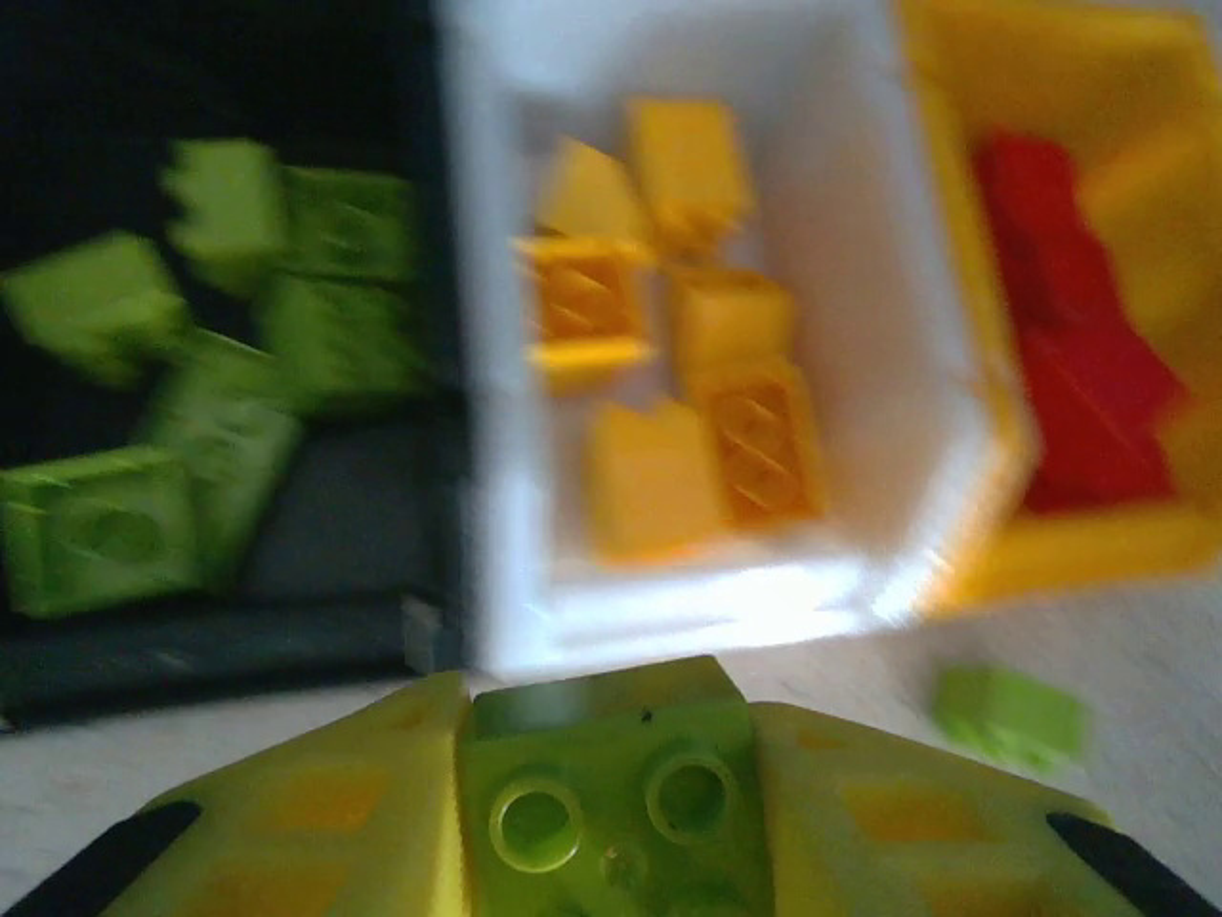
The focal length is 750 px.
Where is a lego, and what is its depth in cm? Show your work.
Pixel: (226, 190)
Edges: (224, 140), (224, 289)
Span in pixels = 289 - 140 = 149 px
True span ~ 3.9 cm
Depth = focal length * true span / span in pixels = 750 * 3.9 / 149 = 19.6 cm
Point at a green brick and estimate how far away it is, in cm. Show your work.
Pixel: (100, 526)
Edges: (85, 458), (112, 604)
Span in pixels = sqrt((112 - 85)**2 + (604 - 458)**2) = 148 px
True span ~ 3.4 cm
Depth = focal length * true span / span in pixels = 750 * 3.4 / 148 = 17.2 cm
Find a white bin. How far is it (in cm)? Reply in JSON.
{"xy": [846, 230], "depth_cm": 21.3}
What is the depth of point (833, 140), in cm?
21.6
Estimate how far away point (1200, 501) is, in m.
0.239
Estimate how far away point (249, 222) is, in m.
0.194
